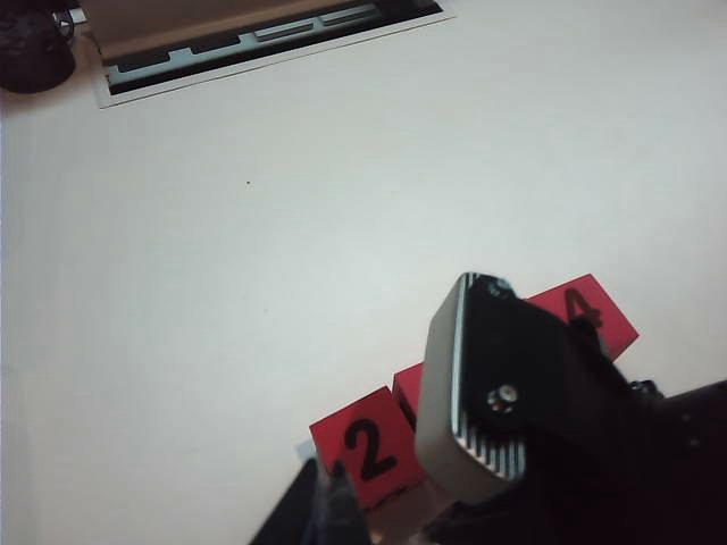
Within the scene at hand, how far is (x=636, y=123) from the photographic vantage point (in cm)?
50.4

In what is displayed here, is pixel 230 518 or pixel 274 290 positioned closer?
pixel 230 518

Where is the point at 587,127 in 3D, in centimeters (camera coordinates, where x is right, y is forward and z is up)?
(20.6, 49.9, 14.1)

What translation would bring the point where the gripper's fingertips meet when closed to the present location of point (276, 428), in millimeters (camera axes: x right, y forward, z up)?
(-54, 243, -63)

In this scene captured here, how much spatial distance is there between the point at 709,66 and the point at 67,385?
67.5 cm

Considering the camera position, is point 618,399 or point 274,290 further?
point 274,290

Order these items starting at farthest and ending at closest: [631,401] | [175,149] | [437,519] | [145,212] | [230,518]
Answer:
[175,149]
[145,212]
[230,518]
[437,519]
[631,401]

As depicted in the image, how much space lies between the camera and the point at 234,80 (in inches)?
21.06

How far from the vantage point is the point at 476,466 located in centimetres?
13.3

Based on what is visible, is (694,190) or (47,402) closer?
(47,402)

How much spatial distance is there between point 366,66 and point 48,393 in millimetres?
420

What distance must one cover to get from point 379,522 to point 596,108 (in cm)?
43.4

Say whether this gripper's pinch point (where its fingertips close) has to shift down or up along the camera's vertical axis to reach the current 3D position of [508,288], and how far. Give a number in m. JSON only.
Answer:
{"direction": "up", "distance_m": 0.033}

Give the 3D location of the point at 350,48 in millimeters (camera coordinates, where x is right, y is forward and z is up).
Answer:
(-25, 567, 248)

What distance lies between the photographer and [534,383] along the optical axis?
0.480ft

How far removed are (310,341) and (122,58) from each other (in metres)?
0.398

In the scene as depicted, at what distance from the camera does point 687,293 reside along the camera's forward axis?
0.396 meters

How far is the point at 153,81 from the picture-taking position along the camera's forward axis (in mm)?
532

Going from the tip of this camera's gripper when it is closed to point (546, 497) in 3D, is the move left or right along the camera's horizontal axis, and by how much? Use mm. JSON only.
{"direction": "right", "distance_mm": 68}

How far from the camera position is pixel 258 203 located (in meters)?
0.444

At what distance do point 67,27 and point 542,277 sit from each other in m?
0.537

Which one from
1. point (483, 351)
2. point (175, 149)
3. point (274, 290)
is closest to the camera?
point (483, 351)

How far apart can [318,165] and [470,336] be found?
0.351 meters

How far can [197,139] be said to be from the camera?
48.6 cm

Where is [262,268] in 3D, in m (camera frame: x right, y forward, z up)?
(-0.087, 0.407, 0.004)

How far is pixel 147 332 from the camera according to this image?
375 mm

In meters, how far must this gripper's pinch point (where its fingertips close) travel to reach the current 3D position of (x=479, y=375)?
0.061
